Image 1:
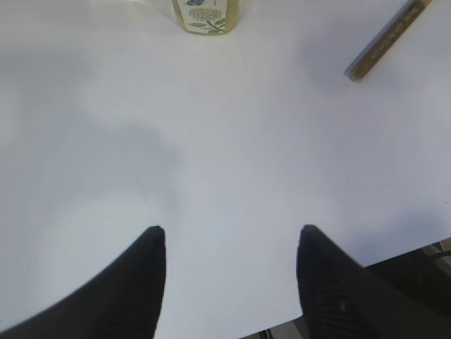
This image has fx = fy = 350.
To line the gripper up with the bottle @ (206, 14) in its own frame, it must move 3.2 in up.
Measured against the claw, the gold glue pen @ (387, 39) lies right.
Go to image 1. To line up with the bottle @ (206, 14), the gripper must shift left.
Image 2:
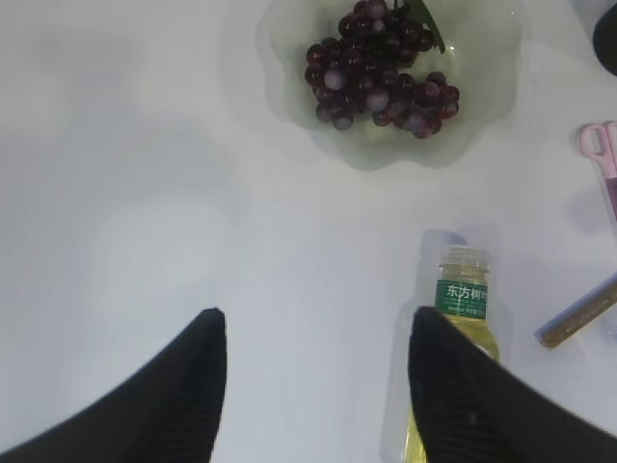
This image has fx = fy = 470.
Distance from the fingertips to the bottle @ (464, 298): 11.5 in.
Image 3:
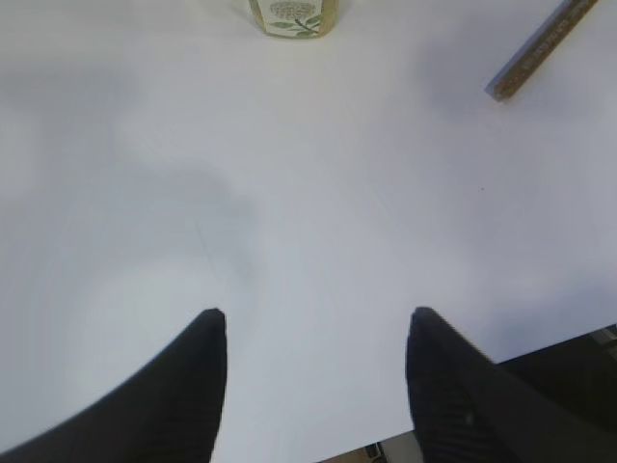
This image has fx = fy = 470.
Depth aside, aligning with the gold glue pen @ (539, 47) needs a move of 6.2 in right and 2.5 in up.
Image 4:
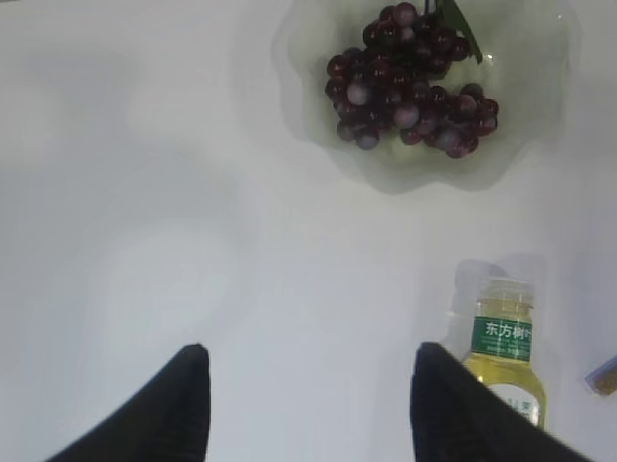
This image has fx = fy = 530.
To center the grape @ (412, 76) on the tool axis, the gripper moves 3.2 in right and 1.8 in up.
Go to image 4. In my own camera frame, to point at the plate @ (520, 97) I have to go up.
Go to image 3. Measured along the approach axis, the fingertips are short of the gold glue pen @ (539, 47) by 10.1 in.
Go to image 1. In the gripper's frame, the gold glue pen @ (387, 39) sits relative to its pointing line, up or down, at 2.3 in up.
